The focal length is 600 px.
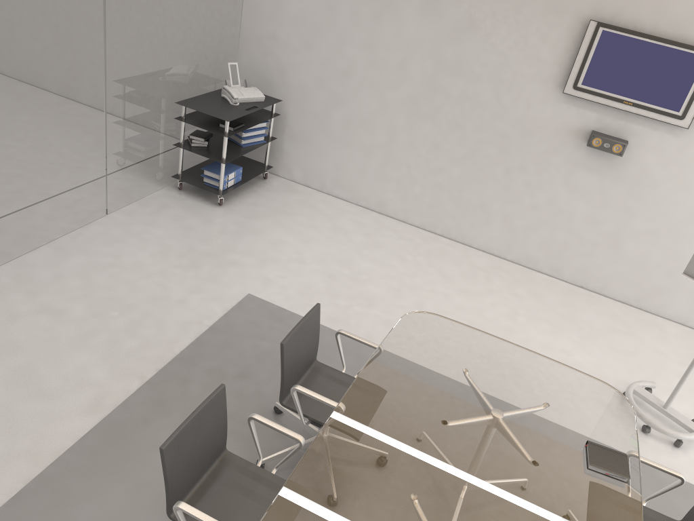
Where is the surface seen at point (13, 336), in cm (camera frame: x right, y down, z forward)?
(-206, 47, 371)

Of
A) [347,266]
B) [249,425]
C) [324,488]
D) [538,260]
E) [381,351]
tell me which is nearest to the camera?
[324,488]

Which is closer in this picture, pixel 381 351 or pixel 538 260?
pixel 381 351

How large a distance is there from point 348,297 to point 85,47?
2.65 meters

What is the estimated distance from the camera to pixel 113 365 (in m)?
3.67

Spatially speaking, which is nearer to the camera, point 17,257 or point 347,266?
point 17,257

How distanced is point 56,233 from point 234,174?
5.60 ft

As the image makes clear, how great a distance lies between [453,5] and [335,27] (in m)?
1.12

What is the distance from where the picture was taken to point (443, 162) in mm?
5749

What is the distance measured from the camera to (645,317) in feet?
18.0

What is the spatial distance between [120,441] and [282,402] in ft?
3.01

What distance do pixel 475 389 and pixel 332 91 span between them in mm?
3774

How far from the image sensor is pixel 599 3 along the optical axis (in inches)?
186

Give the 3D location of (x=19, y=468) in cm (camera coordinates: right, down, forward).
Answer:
(-161, 102, 296)

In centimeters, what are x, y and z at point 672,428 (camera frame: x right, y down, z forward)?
(228, 117, 421)

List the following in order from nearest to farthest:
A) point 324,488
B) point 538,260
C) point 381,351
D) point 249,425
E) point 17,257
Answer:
point 324,488, point 249,425, point 381,351, point 17,257, point 538,260

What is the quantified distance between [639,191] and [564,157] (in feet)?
2.27

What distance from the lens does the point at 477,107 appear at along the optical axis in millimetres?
5416

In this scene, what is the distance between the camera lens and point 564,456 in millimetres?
2740

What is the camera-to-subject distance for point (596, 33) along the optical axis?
15.6ft

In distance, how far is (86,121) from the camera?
454 centimetres

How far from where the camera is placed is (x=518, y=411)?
2.94 m

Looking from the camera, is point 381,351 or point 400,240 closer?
point 381,351
